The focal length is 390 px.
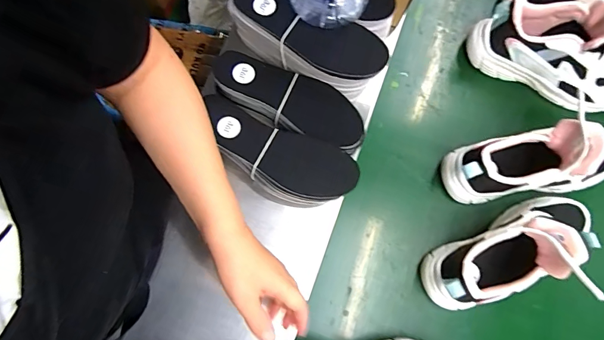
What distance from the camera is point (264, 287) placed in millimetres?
354

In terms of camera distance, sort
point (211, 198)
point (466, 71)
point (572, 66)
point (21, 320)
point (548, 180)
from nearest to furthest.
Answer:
point (21, 320) → point (211, 198) → point (548, 180) → point (572, 66) → point (466, 71)

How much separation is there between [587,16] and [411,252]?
1.301 ft

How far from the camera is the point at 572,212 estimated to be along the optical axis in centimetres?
50.9

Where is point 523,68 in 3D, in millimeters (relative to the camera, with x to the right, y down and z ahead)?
(321, -147, 569)

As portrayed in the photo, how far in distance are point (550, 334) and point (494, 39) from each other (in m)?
0.407

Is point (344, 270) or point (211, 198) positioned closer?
point (211, 198)

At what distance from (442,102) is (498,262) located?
0.245 metres

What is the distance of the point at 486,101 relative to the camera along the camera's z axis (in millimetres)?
608

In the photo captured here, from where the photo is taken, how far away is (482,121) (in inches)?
23.60

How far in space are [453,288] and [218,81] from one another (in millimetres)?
377

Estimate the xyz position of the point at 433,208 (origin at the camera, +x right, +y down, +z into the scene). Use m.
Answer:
(0.187, 0.054, 0.555)

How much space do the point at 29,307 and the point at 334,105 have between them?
1.251ft

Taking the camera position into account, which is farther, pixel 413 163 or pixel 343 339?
pixel 413 163

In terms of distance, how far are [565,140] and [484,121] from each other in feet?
0.438

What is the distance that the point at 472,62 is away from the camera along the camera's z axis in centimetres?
60.2

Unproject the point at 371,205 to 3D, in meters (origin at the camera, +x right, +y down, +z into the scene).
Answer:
(0.097, 0.049, 0.548)

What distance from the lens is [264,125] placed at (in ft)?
1.600

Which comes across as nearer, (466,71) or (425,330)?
(425,330)

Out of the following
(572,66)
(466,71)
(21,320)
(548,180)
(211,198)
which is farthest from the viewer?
(466,71)

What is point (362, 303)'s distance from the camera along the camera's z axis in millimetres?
515

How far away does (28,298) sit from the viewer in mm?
216

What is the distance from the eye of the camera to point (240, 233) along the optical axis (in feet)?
1.162
